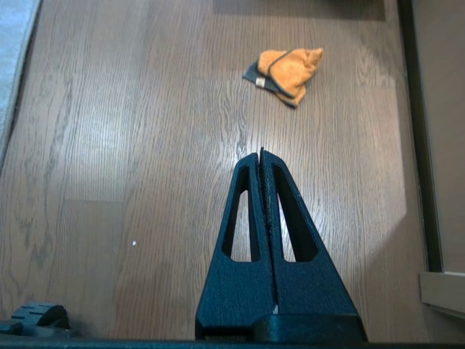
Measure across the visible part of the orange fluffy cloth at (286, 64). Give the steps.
Actual span: about 12.2 cm
Edges: (264, 51), (308, 78)
Apparent span = sqrt((308 - 264)^2 + (78 - 51)^2) = 52 px
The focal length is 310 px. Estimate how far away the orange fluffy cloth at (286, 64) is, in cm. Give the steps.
Depth = focal length * actual span / apparent span = 310 * 12.2 / 52 = 72.7 cm
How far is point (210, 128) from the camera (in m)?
0.703
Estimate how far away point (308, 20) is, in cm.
78.6
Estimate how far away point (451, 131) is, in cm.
58.9
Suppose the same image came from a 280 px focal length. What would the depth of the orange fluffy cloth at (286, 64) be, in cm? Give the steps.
Depth = focal length * actual span / apparent span = 280 * 12.2 / 52 = 65.7 cm
